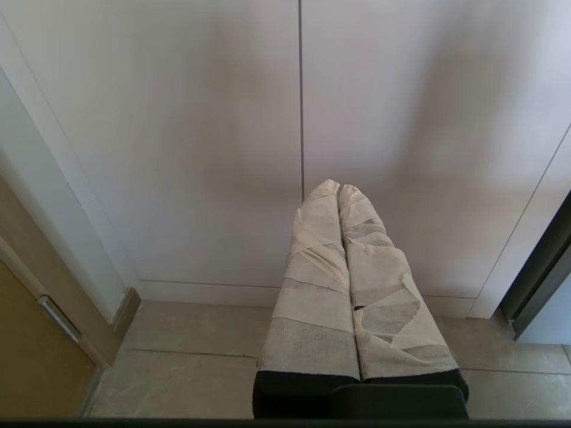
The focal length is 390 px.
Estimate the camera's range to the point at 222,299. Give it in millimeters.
1113 mm
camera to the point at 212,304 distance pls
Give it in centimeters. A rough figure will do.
113 cm
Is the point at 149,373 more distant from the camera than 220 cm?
No
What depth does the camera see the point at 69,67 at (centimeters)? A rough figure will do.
66 cm
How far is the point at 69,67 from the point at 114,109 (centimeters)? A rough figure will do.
9 cm
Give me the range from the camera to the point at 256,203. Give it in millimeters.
845 mm
